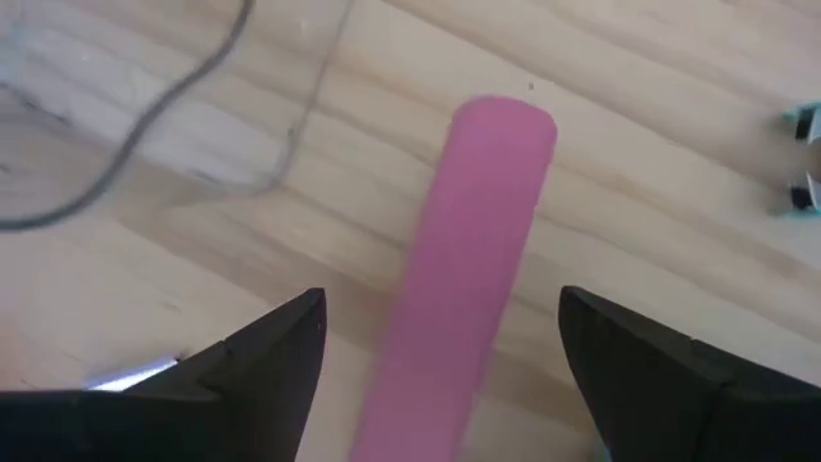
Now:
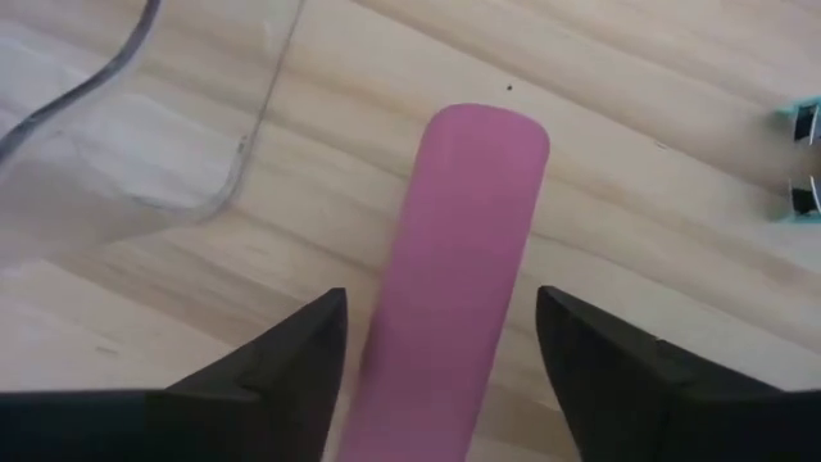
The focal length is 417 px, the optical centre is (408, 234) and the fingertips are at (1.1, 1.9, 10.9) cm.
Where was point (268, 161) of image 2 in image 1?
[315, 145]
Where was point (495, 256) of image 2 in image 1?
[503, 239]
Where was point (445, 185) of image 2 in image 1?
[467, 168]
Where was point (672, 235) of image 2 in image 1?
[677, 225]
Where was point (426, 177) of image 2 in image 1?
[450, 165]
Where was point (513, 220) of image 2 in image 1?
[523, 199]
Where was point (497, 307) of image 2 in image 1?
[501, 286]
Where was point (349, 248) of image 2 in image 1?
[382, 226]
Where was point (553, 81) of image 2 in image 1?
[570, 80]
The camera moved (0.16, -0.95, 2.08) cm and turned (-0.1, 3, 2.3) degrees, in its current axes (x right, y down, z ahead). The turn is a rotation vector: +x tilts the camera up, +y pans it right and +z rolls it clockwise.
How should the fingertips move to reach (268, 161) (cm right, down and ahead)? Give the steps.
In image 1: (315, 145)
Lens distortion: small
With the camera's turn undone = (315, 145) rotated by (0.1, -3, -2.3) degrees = (288, 147)
Disparity in x = 288 - 268 = 20 px
Pixels from centre = 288 - 408 = -120 px
Depth = (focal length * move right - pixels from centre * move ahead) / disparity = (417 * 0.16 - (-120) * 2.08) / 20 = (66.72 - (-249.6)) / 20 = 316.32 / 20 = 15.8 cm
Right of the camera = (x - centre x) * depth / focal length = (268 - 408) * 15.8 / 417 = -5.3 cm
Down from the camera = (y - centre y) * depth / focal length = (161 - 234) * 15.8 / 417 = -2.8 cm
From the fingertips = (right, down, depth) - fingertips = (-5.3, -2.8, 15.8) - (1.1, 1.9, 10.9) = (-6.4, -4.7, 4.9) cm
Between the fingers? no
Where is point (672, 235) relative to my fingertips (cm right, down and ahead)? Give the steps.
In image 1: (677, 225)
Lens distortion: small
With the camera's turn undone = (677, 225) rotated by (0.1, -3, -2.3) degrees = (647, 215)
Disparity in x = 647 - 672 = -25 px
Pixels from centre = 647 - 408 = 239 px
Depth = (focal length * move right - pixels from centre * move ahead) / disparity = (417 * 0.16 - 239 * 2.08) / (-25) = (66.72 - 497.12) / (-25) = -430.4 / (-25) = 17.2 cm
Right of the camera = (x - centre x) * depth / focal length = (672 - 408) * 17.2 / 417 = 10.9 cm
Down from the camera = (y - centre y) * depth / focal length = (235 - 234) * 17.2 / 417 = 0.0 cm
From the fingertips = (right, down, depth) - fingertips = (10.9, 0.0, 17.2) - (1.1, 1.9, 10.9) = (9.8, -1.9, 6.3) cm
Between the fingers? no
